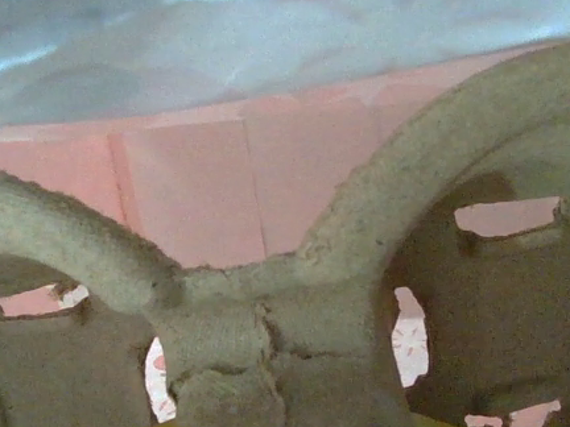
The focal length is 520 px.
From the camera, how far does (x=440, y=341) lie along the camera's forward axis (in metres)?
0.100

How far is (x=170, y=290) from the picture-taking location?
64 millimetres

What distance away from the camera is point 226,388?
0.063 m

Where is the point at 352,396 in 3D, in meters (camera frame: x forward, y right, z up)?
(0.062, 0.008, -0.022)

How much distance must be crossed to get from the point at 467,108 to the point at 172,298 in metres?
0.043

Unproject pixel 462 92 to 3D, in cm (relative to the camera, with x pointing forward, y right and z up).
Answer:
(6.4, 2.2, 1.5)

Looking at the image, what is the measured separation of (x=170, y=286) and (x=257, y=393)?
17mm

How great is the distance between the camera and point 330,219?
0.211 ft

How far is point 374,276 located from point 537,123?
1.14 inches

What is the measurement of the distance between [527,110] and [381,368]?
0.037m

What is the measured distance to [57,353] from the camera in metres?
0.102

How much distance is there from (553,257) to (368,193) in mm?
55

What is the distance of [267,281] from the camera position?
0.065 m

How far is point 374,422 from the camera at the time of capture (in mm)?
62

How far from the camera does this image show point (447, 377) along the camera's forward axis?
0.333ft

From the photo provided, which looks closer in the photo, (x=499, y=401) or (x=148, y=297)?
(x=148, y=297)

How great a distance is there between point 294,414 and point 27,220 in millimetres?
41

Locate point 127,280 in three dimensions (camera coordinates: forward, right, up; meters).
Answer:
(0.064, -0.020, -0.008)

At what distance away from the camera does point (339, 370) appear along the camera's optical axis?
0.064 meters

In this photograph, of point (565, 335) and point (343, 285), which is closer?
point (343, 285)

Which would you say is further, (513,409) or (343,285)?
(513,409)
